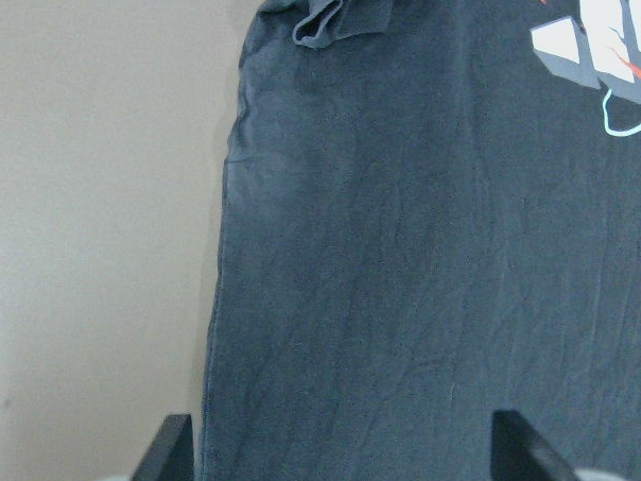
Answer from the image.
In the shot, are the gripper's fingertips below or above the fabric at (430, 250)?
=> below
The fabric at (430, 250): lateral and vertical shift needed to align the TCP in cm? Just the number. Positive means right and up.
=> (6.3, 3.8)
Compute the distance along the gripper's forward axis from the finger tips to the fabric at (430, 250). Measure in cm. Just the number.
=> 13.7
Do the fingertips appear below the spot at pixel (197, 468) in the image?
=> no
